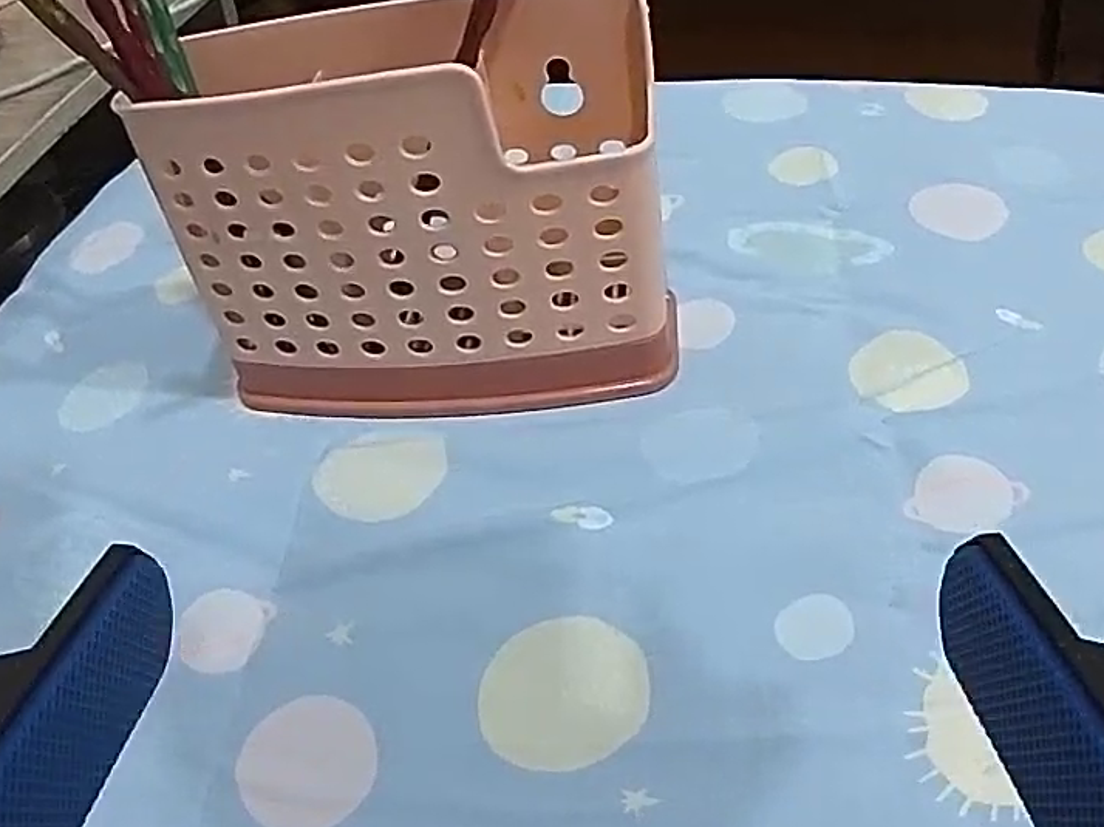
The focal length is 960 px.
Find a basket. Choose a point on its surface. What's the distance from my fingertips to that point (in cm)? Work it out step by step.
Where the fingertips would meet: at (566, 553), depth ≈ 12.9 cm
Basket: at (415, 241), depth ≈ 32.4 cm
Forward = object depth − fingertip depth = 32.4 − 12.9 = 19.5 cm
Right of the fingertips ≈ -5.0 cm
Down from the fingertips ≈ -5.3 cm
Total distance = √(forward² + right² + down²) = √(19.5² + (-5.0)² + (-5.3)²) = 20.8 cm
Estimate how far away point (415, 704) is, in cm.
27.4
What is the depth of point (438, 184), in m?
0.31
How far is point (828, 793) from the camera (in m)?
0.23
